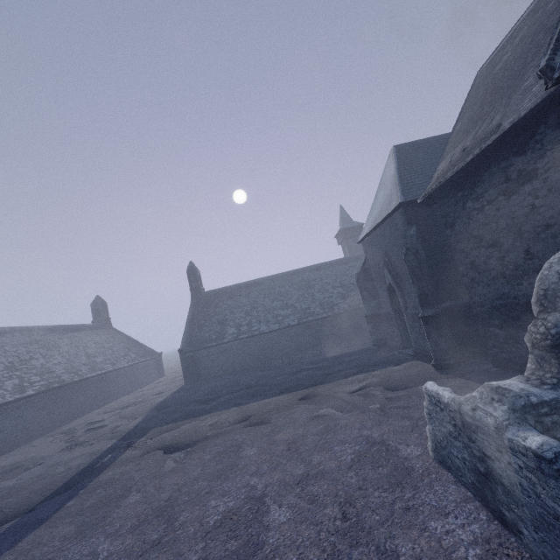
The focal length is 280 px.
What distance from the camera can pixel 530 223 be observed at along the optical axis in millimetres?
7746

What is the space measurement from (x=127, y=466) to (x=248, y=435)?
14.5 feet

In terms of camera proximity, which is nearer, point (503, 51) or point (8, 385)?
point (503, 51)

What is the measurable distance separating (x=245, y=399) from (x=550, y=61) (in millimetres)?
16143

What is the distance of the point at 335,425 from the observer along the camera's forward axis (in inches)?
354

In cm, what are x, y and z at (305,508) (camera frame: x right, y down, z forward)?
(51, 452, 554)

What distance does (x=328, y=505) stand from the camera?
215 inches

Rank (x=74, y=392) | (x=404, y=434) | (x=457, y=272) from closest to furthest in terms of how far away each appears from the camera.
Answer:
(x=404, y=434) < (x=457, y=272) < (x=74, y=392)

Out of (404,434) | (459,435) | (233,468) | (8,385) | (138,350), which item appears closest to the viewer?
(459,435)

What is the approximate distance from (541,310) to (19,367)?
30.1m

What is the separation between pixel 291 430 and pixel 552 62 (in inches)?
446

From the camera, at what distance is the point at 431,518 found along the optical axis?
15.0 ft

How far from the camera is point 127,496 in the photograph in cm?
782

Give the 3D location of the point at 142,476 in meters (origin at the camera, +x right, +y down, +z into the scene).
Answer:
(-4.36, 6.22, 8.87)

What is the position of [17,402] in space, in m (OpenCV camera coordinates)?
(-17.30, 8.09, 18.42)

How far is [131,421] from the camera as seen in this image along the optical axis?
16766mm

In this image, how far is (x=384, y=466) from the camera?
6.23 m

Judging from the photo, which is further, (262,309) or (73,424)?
(262,309)

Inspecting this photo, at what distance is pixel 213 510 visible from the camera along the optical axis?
622 centimetres

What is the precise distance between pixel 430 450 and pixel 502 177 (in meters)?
7.80

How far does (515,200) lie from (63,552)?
14.2 metres

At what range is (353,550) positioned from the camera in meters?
4.34
